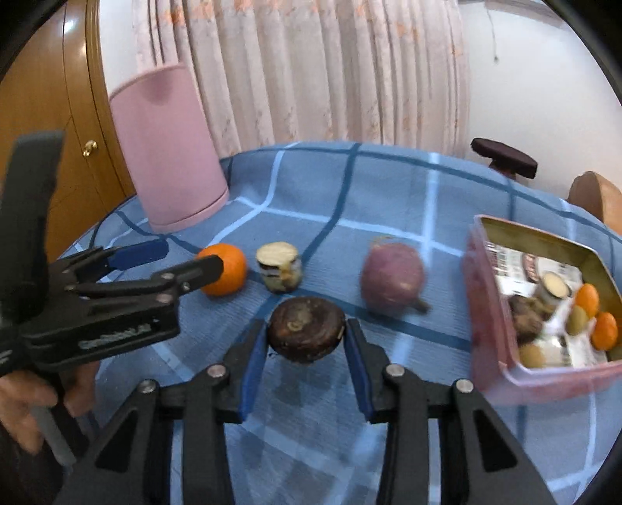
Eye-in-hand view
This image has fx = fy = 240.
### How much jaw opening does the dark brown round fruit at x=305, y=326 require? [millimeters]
Probably around 35 millimetres.

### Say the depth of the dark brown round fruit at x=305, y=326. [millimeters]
The camera is 108 millimetres from the dark brown round fruit at x=305, y=326.

